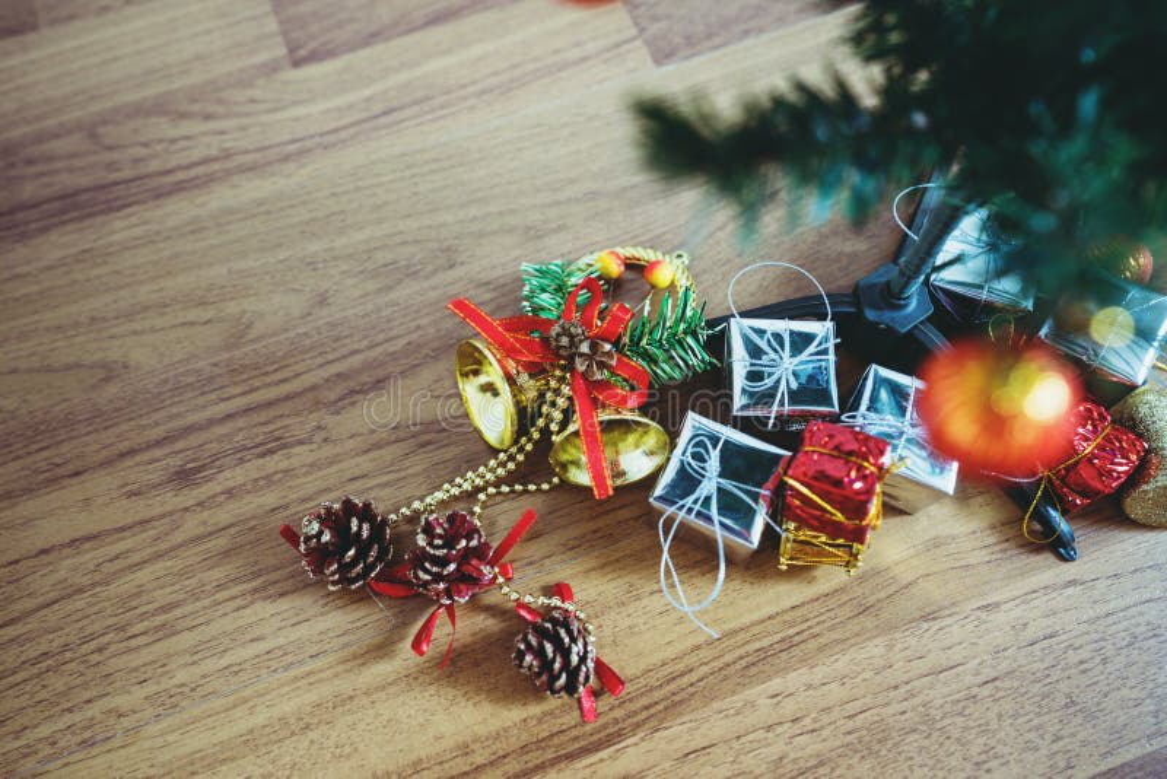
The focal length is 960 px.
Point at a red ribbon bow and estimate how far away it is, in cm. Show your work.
Pixel: (544, 355)
Opposite edges: (466, 299), (611, 489)
Apparent size = √((611 − 466)² + (489 − 299)²) = 239 px
Actual size ≈ 7.0 cm
Distance from the camera = focal length × actual size ÷ apparent size = 960 × 7.0 ÷ 239 = 28.1 cm
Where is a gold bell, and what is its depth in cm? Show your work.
Pixel: (620, 448)
Opposite edges: (550, 458), (667, 439)
Apparent size = √((667 − 550)² + (458 − 439)²) = 119 px
Actual size ≈ 3.6 cm
Distance from the camera = focal length × actual size ÷ apparent size = 960 × 3.6 ÷ 119 = 29.0 cm
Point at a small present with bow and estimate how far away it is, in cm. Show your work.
Pixel: (829, 496)
Opposite edges: (808, 565), (851, 428)
Apparent size = √((851 − 808)² + (565 − 428)²) = 144 px
Actual size ≈ 3.9 cm
Distance from the camera = focal length × actual size ÷ apparent size = 960 × 3.9 ÷ 144 = 26.0 cm
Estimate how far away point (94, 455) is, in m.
0.317
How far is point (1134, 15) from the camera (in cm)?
16.0
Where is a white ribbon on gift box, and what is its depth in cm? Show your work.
Pixel: (689, 506)
Opposite edges: (684, 614), (718, 436)
Apparent size = √((718 − 684)² + (614 − 436)²) = 181 px
Actual size ≈ 5.1 cm
Distance from the camera = focal length × actual size ÷ apparent size = 960 × 5.1 ÷ 181 = 27.0 cm
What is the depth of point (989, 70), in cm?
17.8
